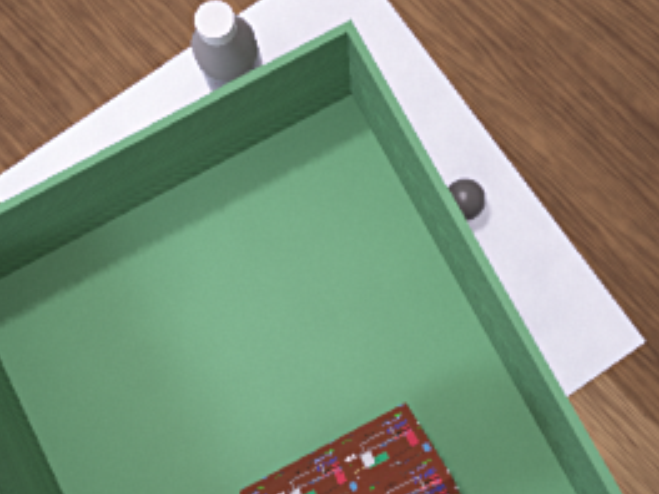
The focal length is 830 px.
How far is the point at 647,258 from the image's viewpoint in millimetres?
1601

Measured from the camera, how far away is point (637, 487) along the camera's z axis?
67.4cm

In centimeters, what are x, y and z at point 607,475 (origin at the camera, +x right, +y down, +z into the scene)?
(19.4, 16.0, 56.2)

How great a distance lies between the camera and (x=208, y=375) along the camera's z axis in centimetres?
71.0

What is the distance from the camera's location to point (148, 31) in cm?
176.7

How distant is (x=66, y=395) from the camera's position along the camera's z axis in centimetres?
71.3

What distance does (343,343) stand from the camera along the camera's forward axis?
710 mm

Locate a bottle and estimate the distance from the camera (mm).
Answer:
(223, 46), 662 mm

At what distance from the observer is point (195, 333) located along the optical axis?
2.360 feet

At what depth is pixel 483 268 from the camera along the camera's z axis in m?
0.60
